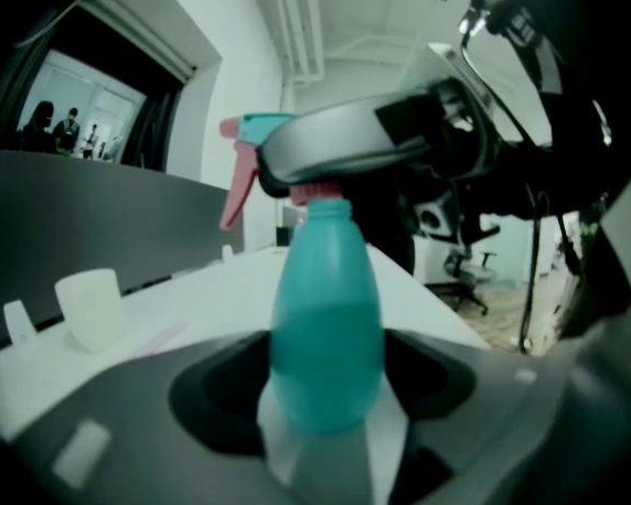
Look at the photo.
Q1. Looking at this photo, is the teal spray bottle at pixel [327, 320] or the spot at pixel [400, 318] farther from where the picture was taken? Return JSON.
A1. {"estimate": "spot at pixel [400, 318]"}

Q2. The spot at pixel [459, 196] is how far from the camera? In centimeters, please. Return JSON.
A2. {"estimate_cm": 8.5}

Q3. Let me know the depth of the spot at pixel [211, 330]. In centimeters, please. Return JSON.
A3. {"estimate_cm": 17.6}

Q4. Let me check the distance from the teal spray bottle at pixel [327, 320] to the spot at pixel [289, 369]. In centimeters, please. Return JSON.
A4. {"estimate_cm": 3.1}

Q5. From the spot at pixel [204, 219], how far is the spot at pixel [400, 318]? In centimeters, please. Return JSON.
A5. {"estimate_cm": 52.4}

